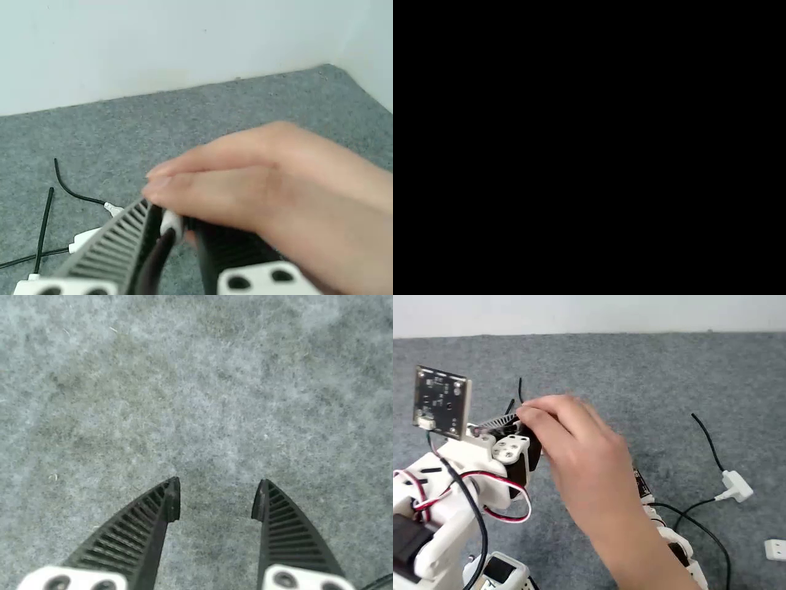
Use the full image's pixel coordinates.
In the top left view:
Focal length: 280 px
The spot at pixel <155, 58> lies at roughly 52.0 centimetres from the camera.
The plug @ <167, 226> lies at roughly 10.7 centimetres from the camera.
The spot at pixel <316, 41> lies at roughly 64.2 centimetres from the camera.
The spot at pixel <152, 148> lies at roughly 46.2 centimetres from the camera.
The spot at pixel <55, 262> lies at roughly 33.5 centimetres from the camera.
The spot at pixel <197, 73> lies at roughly 58.7 centimetres from the camera.
